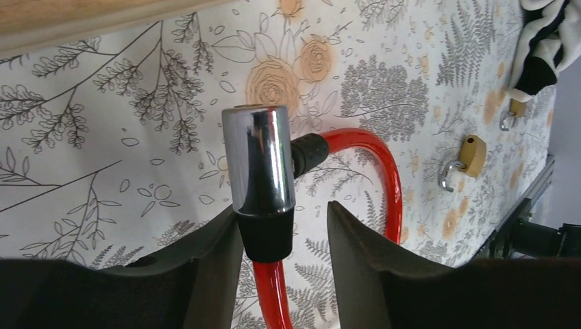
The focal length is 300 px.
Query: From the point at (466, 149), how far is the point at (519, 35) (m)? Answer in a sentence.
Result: The distance from the point at (466, 149) to the point at (519, 35) is 0.217m.
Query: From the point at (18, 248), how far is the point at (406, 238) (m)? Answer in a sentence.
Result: The distance from the point at (18, 248) to the point at (406, 238) is 0.313m.
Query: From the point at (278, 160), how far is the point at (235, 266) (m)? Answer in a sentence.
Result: The distance from the point at (278, 160) to the point at (235, 266) is 0.047m.
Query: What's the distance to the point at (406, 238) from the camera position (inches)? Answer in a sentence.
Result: In camera coordinates, the point at (406, 238) has a depth of 12.6in.
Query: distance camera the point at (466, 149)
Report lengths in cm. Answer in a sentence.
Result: In this image, the depth of the point at (466, 149) is roughly 36.2cm.
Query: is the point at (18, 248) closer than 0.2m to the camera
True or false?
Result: True.
